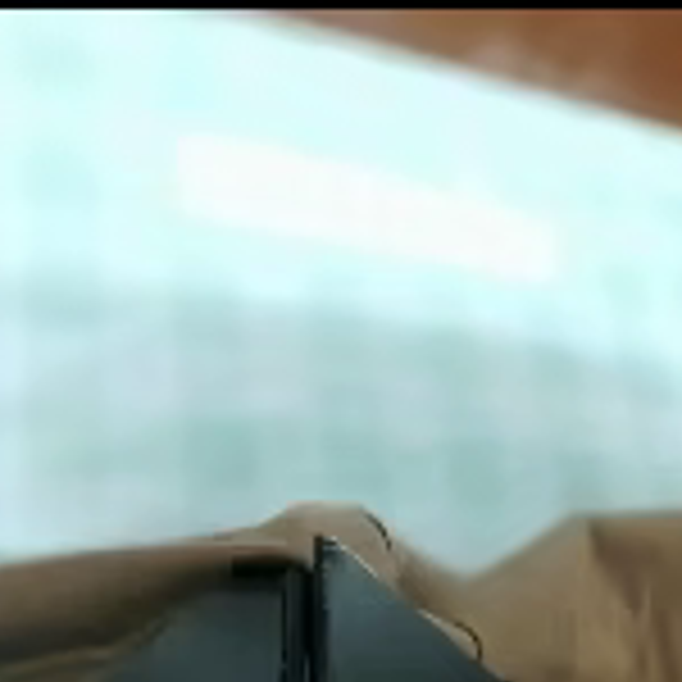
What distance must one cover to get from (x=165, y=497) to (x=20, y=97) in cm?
22.6

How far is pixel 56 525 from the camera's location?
465mm

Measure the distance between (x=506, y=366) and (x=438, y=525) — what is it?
0.13 metres

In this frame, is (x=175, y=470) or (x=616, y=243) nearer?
(x=175, y=470)

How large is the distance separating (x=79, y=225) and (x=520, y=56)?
38.1 cm

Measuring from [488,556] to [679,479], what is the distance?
6.75 inches

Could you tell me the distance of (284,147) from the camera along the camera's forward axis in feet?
2.12

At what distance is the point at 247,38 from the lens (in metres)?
0.67

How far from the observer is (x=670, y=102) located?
0.84 meters

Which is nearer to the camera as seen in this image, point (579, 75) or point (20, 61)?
point (20, 61)

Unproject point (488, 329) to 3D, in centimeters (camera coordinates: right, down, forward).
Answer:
(8.9, -0.7, 66.1)

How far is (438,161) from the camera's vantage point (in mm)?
708

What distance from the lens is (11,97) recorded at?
22.29 inches

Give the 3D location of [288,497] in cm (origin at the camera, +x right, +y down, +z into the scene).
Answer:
(-2.6, 7.7, 53.3)

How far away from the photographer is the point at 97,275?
21.33 inches

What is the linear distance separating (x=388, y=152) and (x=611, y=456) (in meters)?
0.23

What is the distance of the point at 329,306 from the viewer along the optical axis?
60.7 cm

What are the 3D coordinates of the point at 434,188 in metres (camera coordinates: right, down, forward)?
(0.058, -0.095, 0.694)

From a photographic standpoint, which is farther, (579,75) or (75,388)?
(579,75)

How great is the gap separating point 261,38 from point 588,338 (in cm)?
27.7

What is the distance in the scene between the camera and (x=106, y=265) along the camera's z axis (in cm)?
54.7
